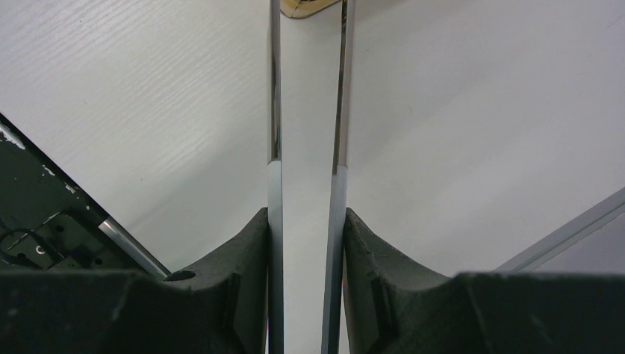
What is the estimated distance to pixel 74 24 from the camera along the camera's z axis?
221 mm

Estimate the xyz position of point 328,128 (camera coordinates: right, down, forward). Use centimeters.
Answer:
(1.3, -4.0, 27.2)

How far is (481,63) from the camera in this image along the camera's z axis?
27.4 centimetres

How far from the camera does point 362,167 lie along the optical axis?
28.8cm

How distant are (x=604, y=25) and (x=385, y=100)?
0.670ft

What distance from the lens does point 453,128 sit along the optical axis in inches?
11.41

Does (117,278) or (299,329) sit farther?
(299,329)

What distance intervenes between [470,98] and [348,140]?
116mm

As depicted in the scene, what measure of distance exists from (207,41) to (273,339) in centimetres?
20.9

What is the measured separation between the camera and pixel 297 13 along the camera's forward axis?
23.5 cm

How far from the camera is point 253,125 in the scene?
10.31 inches

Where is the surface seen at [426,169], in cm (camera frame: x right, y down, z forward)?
(10.5, -0.7, 29.9)

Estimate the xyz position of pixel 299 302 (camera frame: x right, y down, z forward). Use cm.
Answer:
(-1.3, 12.6, 32.6)

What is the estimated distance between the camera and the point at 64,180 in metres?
0.253

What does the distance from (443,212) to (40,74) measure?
35.2cm

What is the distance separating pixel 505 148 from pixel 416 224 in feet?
0.360

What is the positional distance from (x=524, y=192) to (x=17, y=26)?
0.443 metres

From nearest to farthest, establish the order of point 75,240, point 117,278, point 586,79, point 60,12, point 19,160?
point 117,278 < point 60,12 < point 19,160 < point 75,240 < point 586,79

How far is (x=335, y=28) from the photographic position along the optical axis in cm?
24.8

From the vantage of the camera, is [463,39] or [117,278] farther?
[463,39]

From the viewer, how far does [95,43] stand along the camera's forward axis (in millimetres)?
226

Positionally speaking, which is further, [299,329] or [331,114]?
[299,329]

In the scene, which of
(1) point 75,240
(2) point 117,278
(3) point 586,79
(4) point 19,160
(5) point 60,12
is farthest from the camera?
(3) point 586,79
